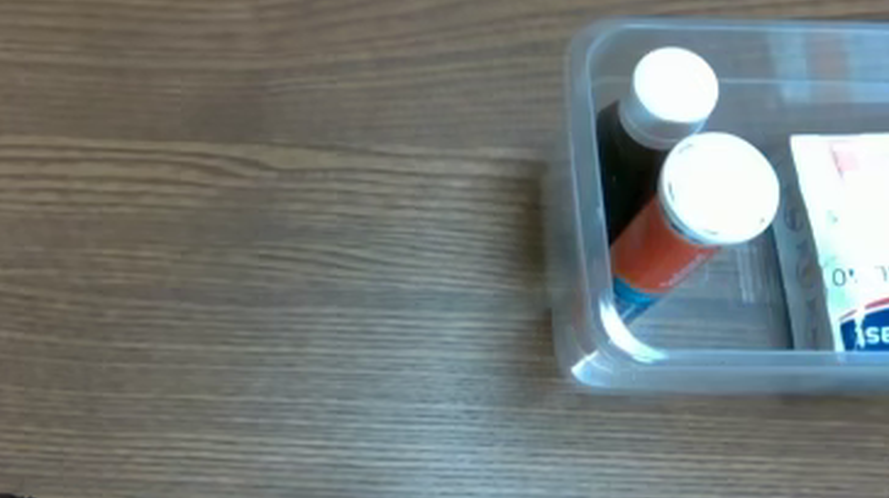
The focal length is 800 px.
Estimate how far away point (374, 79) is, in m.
0.390
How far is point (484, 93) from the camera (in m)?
0.391
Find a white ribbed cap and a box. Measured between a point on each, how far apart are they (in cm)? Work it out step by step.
White ribbed cap: at (716, 174), depth ~ 22.7 cm
Box: at (733, 299), depth ~ 36.4 cm
Offset across the image ~ 7.3 cm
Depth offset = 36.4 - 22.7 = 13.7 cm
Straight-line distance = sqrt(offset across the image**2 + depth offset**2) = sqrt(7.3**2 + 13.7**2) = 15.5 cm
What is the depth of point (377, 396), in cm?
33.8
